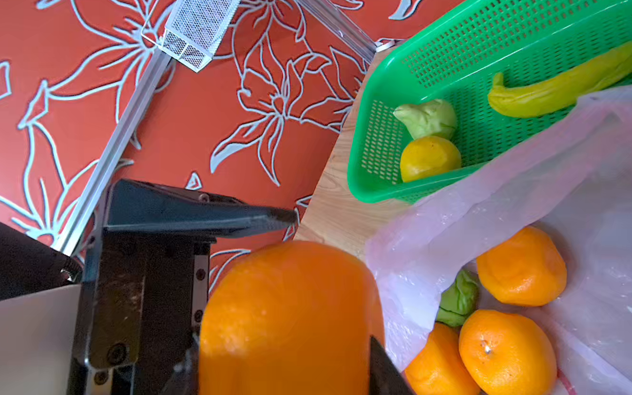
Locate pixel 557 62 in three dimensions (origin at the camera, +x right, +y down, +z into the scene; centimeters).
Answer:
(29.9, -16.0, 41.7)

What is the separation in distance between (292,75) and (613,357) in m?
0.671

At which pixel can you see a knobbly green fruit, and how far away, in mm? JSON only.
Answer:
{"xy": [428, 117], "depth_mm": 473}

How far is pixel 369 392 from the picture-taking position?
84 millimetres

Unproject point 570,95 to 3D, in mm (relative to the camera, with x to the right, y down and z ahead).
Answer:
(277, -106, 371)

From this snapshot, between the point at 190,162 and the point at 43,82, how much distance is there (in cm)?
28.6

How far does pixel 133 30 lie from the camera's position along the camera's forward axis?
565 millimetres

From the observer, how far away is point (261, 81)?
71.0 centimetres

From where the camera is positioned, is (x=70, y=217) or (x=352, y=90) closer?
(x=70, y=217)

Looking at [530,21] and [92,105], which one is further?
[92,105]

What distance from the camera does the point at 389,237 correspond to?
268 mm

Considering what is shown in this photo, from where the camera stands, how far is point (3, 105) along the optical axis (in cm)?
48.6

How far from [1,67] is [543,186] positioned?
75.0 cm

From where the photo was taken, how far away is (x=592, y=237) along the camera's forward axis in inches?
13.18

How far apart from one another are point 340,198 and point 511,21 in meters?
0.388

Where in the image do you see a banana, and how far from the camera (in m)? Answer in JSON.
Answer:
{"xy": [571, 80], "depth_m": 0.366}

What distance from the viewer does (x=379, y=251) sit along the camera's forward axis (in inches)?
10.82

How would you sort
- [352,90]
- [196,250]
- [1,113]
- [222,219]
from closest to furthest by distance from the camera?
[222,219] → [196,250] → [1,113] → [352,90]

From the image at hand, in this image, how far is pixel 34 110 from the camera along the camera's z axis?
1.670 ft
